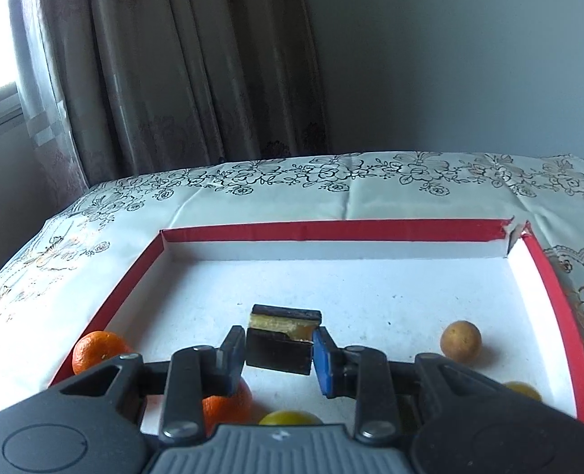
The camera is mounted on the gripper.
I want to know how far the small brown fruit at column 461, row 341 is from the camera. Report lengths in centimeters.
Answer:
16.7cm
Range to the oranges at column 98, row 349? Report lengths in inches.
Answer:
6.9in
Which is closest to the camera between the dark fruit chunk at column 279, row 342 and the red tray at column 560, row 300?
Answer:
the dark fruit chunk
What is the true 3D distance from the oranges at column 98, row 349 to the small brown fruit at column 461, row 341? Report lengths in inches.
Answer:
8.5in
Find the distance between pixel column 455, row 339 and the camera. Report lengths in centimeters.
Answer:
17.0cm
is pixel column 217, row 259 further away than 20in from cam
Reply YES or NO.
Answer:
NO
